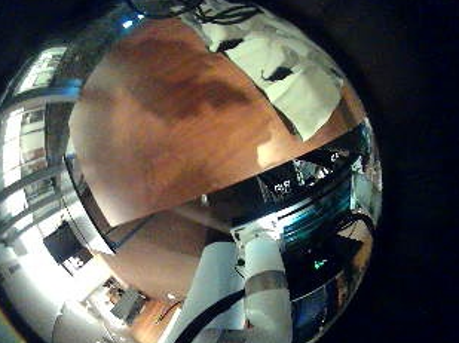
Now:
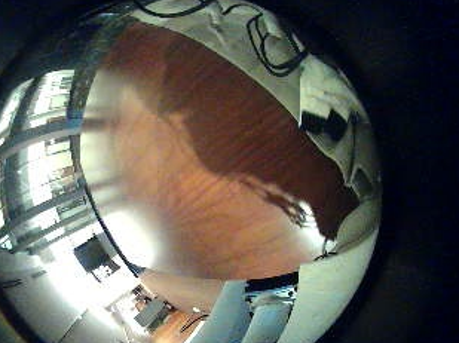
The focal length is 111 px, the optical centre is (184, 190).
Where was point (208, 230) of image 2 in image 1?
[210, 135]
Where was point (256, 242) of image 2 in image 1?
[240, 138]
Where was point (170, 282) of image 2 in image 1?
[143, 267]
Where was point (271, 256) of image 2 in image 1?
[251, 149]
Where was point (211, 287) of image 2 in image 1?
[185, 266]
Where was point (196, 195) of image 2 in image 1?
[205, 111]
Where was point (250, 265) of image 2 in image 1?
[239, 160]
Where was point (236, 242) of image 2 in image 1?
[229, 140]
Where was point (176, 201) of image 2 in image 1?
[189, 117]
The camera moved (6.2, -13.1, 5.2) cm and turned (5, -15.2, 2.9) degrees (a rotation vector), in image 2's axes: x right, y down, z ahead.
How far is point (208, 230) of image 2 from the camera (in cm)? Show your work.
In image 1: (210, 135)
Lens distortion: too large to triangulate
Estimated depth ~ 11.9 cm
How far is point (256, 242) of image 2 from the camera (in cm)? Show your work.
In image 1: (240, 138)
Lens distortion: too large to triangulate
Estimated depth ~ 9.1 cm
